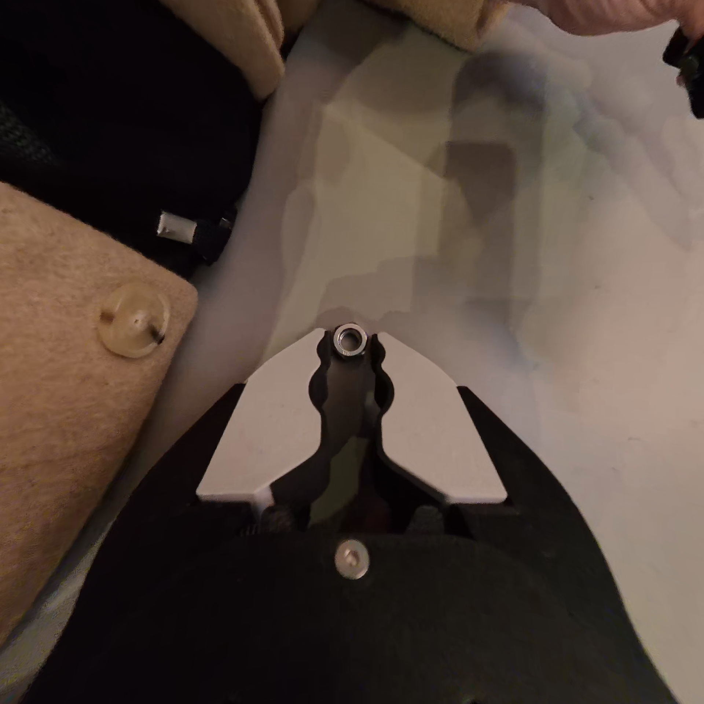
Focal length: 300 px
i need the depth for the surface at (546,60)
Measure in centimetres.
Approx. 17.2 cm.

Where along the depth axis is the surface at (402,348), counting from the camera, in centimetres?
Approx. 11.4 cm.

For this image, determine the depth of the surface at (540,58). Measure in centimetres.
Approx. 17.2 cm.

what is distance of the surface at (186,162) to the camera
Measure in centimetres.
Approx. 10.8 cm.

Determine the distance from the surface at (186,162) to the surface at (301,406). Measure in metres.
Approx. 0.100 m.

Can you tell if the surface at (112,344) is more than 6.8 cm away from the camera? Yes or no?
Yes.

